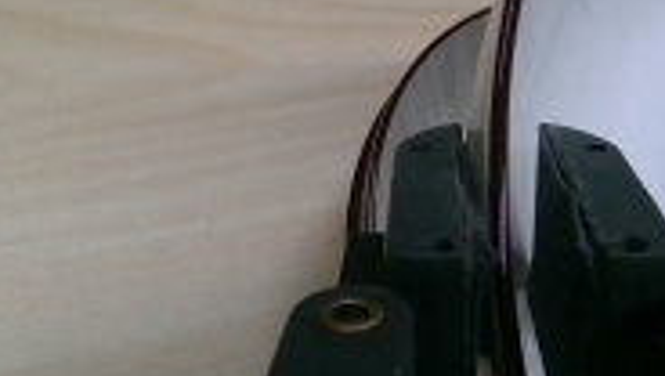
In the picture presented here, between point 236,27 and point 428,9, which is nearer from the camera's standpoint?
point 236,27

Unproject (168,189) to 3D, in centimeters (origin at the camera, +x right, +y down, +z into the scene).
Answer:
(-3.8, 0.0, 19.1)

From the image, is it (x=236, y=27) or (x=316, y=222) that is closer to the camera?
(x=316, y=222)

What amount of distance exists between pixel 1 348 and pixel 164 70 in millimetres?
81

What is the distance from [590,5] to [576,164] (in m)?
0.056

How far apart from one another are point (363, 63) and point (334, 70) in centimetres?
1.0

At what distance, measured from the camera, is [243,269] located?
18.5cm

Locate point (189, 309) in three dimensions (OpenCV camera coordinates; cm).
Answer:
(-3.0, 2.6, 17.7)

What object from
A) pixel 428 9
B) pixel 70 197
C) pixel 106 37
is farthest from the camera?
pixel 428 9

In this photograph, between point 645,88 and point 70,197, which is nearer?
point 645,88

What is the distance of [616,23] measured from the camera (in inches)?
5.54

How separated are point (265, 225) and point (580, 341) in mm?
124

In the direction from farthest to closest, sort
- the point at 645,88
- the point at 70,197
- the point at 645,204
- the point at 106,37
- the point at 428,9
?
1. the point at 428,9
2. the point at 106,37
3. the point at 70,197
4. the point at 645,88
5. the point at 645,204

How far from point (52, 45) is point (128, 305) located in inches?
2.87

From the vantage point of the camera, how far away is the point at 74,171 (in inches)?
7.36

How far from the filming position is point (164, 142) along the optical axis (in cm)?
19.8

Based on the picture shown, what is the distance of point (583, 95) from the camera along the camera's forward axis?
0.134 m

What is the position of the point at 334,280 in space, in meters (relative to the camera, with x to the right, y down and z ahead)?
(0.001, 0.022, 0.190)

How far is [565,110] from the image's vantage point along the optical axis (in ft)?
0.427

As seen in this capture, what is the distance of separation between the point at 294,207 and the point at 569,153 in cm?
11.3

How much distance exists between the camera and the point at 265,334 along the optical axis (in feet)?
0.585

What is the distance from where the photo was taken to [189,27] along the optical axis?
221mm

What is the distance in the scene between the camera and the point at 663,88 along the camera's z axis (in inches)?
5.92
